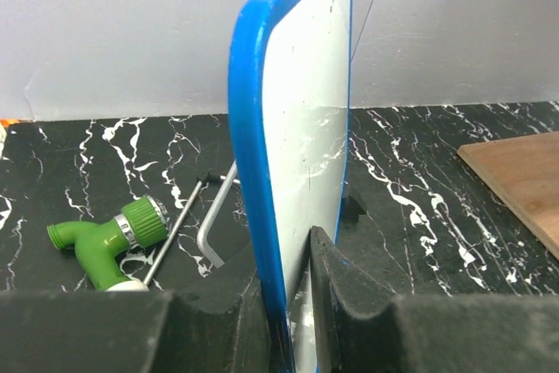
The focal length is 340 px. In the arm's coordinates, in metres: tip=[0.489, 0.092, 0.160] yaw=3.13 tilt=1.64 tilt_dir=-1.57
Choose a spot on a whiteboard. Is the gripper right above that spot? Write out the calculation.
Whiteboard: at (291, 39)
Spot straight below the gripper: (290, 234)
Offset right in the picture ≈ -0.015 m
Offset up in the picture ≈ -0.006 m (measured in the arm's xy plane; from this camera angle, the point appears above the landing spot)
Picture right, in the arm's axes = (cos(yaw), sin(yaw)) = (cos(3.13), sin(3.13)) = (-1.000, 0.012)
Picture up, in the arm's axes = (-sin(yaw), cos(yaw)) = (-0.012, -1.000)
Move = offset right * picture right + offset up * picture up = -0.015 * (-1.000, 0.012) + (-0.006) * (-0.012, -1.000) = (0.015, 0.006) m
Goal = tip + move = (0.489, 0.092) + (0.015, 0.006) = (0.504, 0.098) m
Distance to move = sqrt(0.015^2 + 0.006^2) = 0.016 m
Lined up (within 0.02 m)? 0.016 < 0.02, so yes
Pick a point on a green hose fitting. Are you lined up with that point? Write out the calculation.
Green hose fitting: at (135, 229)
Spot straight below the gripper: (290, 234)
Offset right in the picture ≈ -0.103 m
Offset up in the picture ≈ 0.073 m
Picture right, in the arm's axes = (cos(yaw), sin(yaw)) = (cos(3.13), sin(3.13)) = (-1.000, 0.012)
Picture up, in the arm's axes = (-sin(yaw), cos(yaw)) = (-0.012, -1.000)
Move = offset right * picture right + offset up * picture up = -0.103 * (-1.000, 0.012) + 0.073 * (-0.012, -1.000) = (0.102, -0.074) m
Goal = tip + move = (0.489, 0.092) + (0.102, -0.074) = (0.591, 0.018) m
Distance to move = sqrt(0.102^2 + (-0.074)^2) = 0.126 m
Lined up (within 0.02 m)? 0.126 >= 0.02, so no
